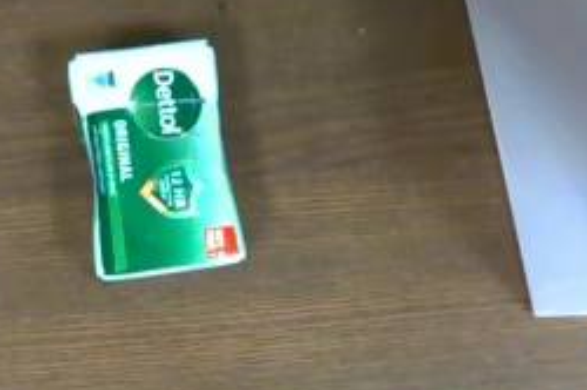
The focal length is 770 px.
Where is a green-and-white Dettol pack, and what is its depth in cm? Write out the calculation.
Position in the image: (144, 90)
Opposite edges: (140, 48), (172, 271)
Apparent span = sqrt((172 - 140)^2 + (271 - 48)^2) = 225 px
Real span: about 8.5 cm
Depth = focal length * real span / apparent span = 770 * 8.5 / 225 = 29.1 cm
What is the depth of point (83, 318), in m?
0.30
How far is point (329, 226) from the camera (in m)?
0.32
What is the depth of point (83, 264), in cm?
30.3
